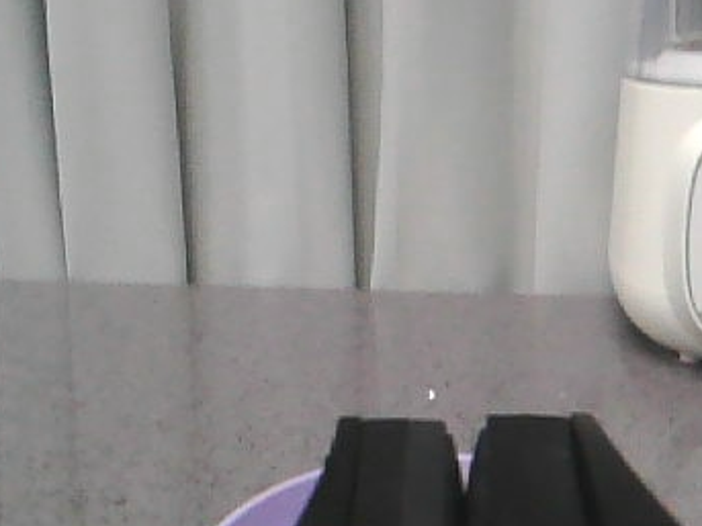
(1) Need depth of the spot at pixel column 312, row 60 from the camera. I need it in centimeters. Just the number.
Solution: 74.4
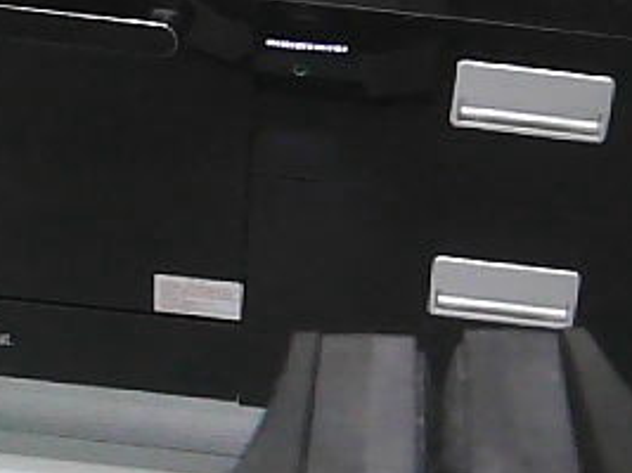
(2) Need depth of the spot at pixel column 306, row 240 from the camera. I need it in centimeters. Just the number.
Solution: 130.6
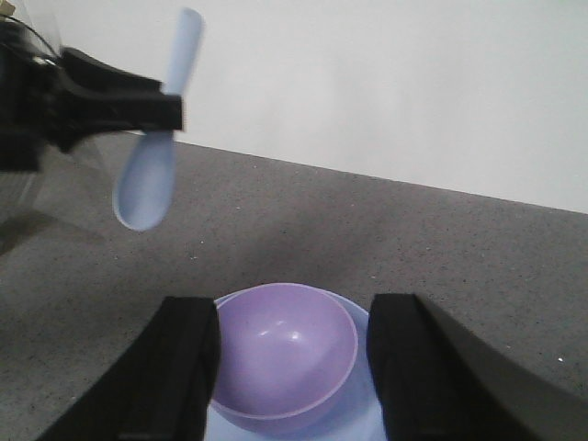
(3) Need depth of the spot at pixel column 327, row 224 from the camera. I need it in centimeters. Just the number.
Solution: 60.5
